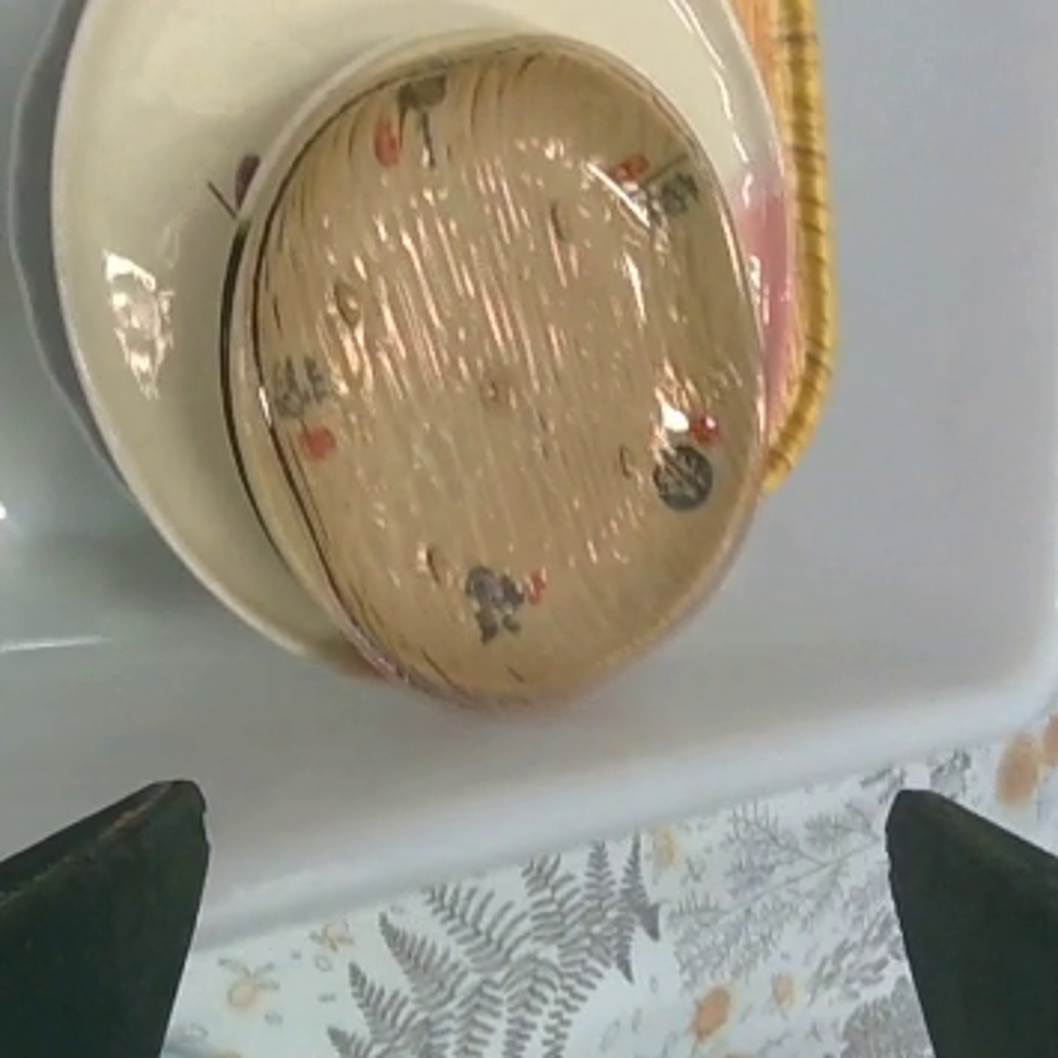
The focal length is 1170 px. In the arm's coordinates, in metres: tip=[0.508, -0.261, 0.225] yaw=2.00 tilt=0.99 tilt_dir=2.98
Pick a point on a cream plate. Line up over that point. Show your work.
Cream plate: at (204, 43)
Going straight down, the gripper lands at: (48, 675)
Error right in the picture ≈ 0.013 m
Error up in the picture ≈ 0.136 m
Picture right, in the arm's axes = (cos(yaw), sin(yaw)) = (cos(2.00), sin(2.00)) = (-0.416, 0.909)
Picture up, in the arm's axes = (-sin(yaw), cos(yaw)) = (-0.909, -0.416)
Move = error right × picture right + error up × picture up = 0.013 × (-0.416, 0.909) + 0.136 × (-0.909, -0.416) = (-0.129, -0.045) m
Goal = tip + move = (0.508, -0.261) + (-0.129, -0.045) = (0.379, -0.306) m
Length of the move = √((-0.129)² + (-0.045)²) = 0.137 m
Lined up before moving (within 0.02 m)? 0.137 ≥ 0.02, so no
